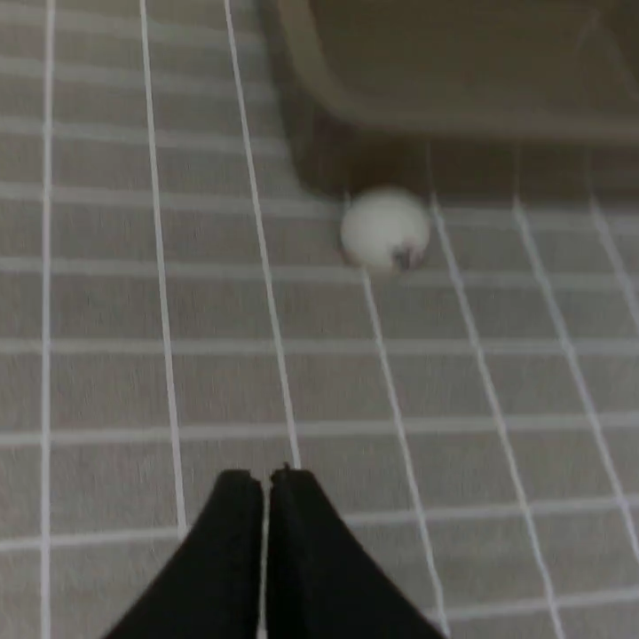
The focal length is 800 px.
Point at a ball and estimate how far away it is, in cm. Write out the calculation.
Location: (385, 229)
Edge pixels: (340, 231), (429, 231)
Span in the image = 429 - 340 = 89 px
Physical span ~ 4.1 cm
Distance = focal length * physical span / span in the image = 800 * 4.1 / 89 = 36.9 cm
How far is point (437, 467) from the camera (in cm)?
32.7
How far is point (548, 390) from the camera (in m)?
0.36
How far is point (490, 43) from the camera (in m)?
0.48
